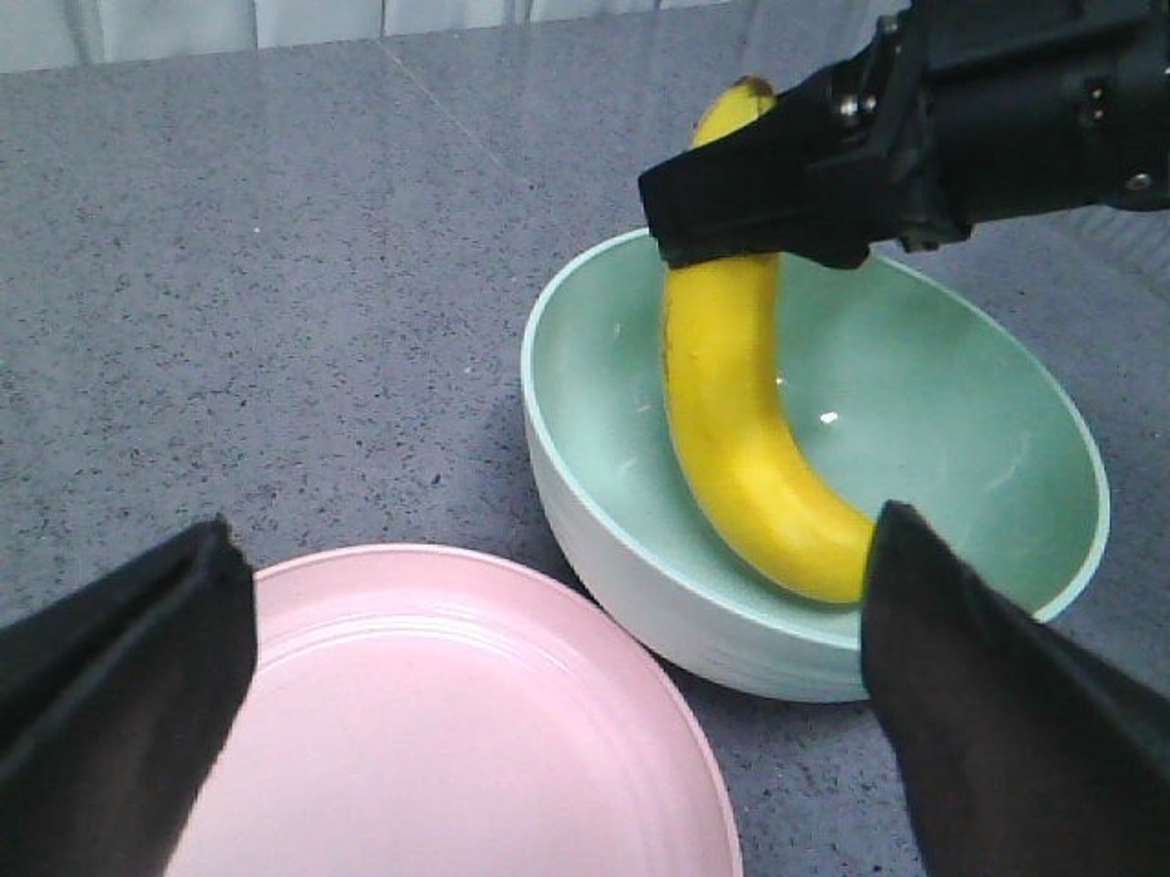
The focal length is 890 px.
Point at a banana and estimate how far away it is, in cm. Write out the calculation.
Location: (781, 519)
Opposite edges: (695, 265), (810, 597)
Size in pixels = √((810 − 695)² + (597 − 265)²) = 351 px
Real size ≈ 12.2 cm
Depth = focal length × real size / size in pixels = 890 × 12.2 / 351 = 30.9 cm
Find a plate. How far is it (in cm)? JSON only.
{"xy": [448, 717], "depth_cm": 29.2}
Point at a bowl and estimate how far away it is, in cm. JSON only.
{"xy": [916, 402], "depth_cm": 36.8}
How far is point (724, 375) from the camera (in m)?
0.294
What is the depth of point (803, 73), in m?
0.744
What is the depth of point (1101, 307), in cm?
55.8
